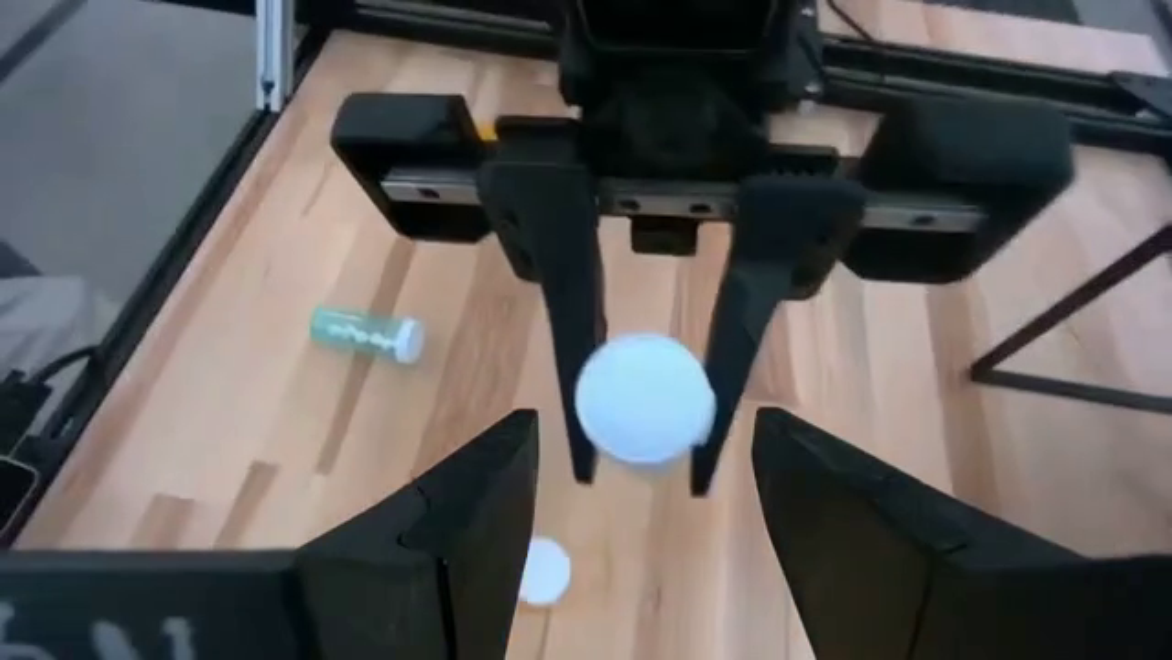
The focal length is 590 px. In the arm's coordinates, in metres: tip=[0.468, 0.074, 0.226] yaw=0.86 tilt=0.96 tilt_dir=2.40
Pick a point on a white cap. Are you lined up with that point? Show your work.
White cap: at (645, 396)
Where the gripper would land if it went straight down: (647, 443)
Gap right in the image ≈ -0.001 m
Gap up in the image ≈ 0.009 m
Image right, in the arm's axes = (cos(yaw), sin(yaw)) = (cos(0.86), sin(0.86)) = (0.652, 0.758)
Image up, in the arm's axes = (-sin(yaw), cos(yaw)) = (-0.758, 0.652)
Move = gap right × image right + gap up × image up = -0.001 × (0.652, 0.758) + 0.009 × (-0.758, 0.652) = (-0.007, 0.005) m
Target = tip + move = (0.468, 0.074) + (-0.007, 0.005) = (0.461, 0.079) m
Length of the move = √((-0.007)² + 0.005²) = 0.009 m
Lined up (within 0.02 m)? 0.009 < 0.02, so yes
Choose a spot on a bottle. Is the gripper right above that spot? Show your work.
Bottle: at (379, 336)
Where the gripper would land if it went straight down: (647, 443)
Gap right in the image ≈ -0.127 m
Gap up in the image ≈ 0.146 m
Image right, in the arm's axes = (cos(yaw), sin(yaw)) = (cos(0.86), sin(0.86)) = (0.652, 0.758)
Image up, in the arm's axes = (-sin(yaw), cos(yaw)) = (-0.758, 0.652)
Move = gap right × image right + gap up × image up = -0.127 × (0.652, 0.758) + 0.146 × (-0.758, 0.652) = (-0.193, -0.001) m
Target = tip + move = (0.468, 0.074) + (-0.193, -0.001) = (0.275, 0.073) m
Length of the move = √((-0.193)² + (-0.001)²) = 0.193 m
Lined up (within 0.02 m)? 0.193 ≥ 0.02, so no
